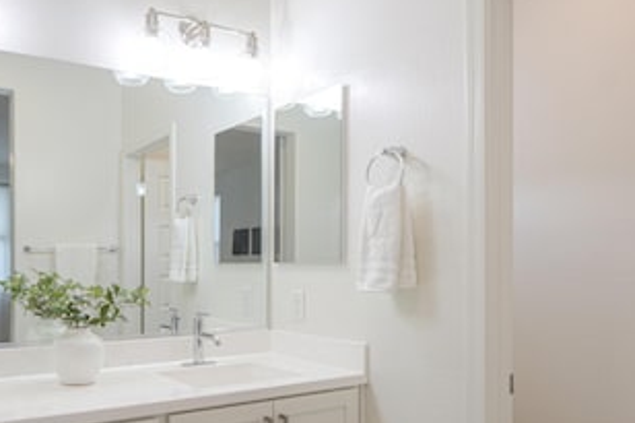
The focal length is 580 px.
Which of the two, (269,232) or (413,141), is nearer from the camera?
(413,141)

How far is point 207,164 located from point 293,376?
95 cm

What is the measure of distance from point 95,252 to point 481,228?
1.26 metres

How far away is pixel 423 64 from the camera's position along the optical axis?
1984 millimetres

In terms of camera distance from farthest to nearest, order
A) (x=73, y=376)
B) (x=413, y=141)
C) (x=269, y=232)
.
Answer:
(x=269, y=232), (x=413, y=141), (x=73, y=376)

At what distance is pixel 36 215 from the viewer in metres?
1.84

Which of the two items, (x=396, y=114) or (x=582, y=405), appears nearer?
(x=396, y=114)

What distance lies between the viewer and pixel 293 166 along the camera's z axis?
248 centimetres

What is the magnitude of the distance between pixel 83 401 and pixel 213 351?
2.70 ft

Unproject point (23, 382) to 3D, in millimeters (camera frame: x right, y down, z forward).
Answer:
(-953, 558, 1687)

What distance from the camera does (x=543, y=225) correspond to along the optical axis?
2.79 m

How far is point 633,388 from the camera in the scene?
2.44 m

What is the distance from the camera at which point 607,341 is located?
2.54 meters

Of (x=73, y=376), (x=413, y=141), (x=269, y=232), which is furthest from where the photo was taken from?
(x=269, y=232)

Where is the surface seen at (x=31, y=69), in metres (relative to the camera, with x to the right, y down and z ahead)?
(-0.99, -0.50, 1.89)

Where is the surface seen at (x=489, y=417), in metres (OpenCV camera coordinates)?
(0.46, 0.58, 1.71)

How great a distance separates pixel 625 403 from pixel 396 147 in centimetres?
136

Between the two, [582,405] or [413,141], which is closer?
[413,141]

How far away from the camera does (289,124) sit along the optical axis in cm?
250

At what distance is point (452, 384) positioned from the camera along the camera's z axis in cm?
181

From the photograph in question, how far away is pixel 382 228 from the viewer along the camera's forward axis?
190cm

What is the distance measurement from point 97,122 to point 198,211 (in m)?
0.55

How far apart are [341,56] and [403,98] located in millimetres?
382
